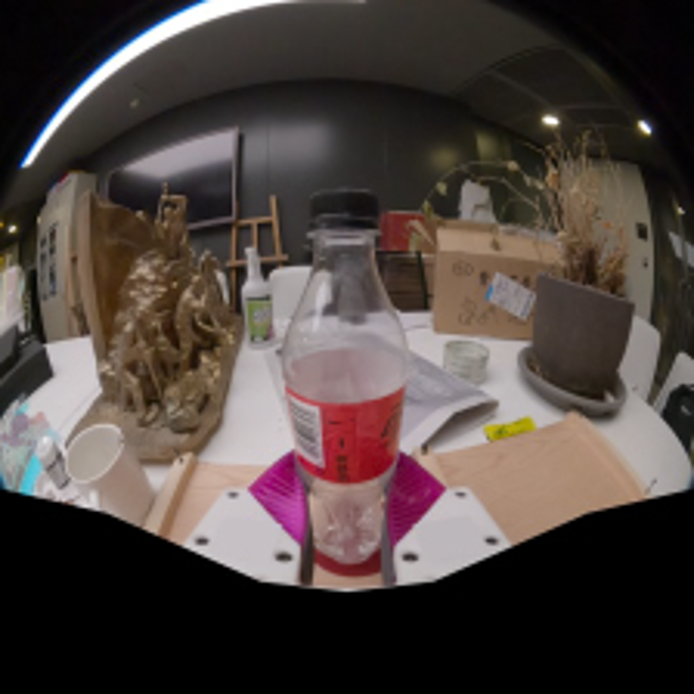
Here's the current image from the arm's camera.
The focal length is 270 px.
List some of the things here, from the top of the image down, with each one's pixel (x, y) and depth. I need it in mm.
1. cardboard box: [469, 255], 578 mm
2. wooden easel: [277, 258], 1995 mm
3. white spray bottle: [255, 292], 545 mm
4. bronze figurine sculpture: [165, 342], 305 mm
5. yellow marker: [494, 432], 301 mm
6. wooden tray: [553, 475], 214 mm

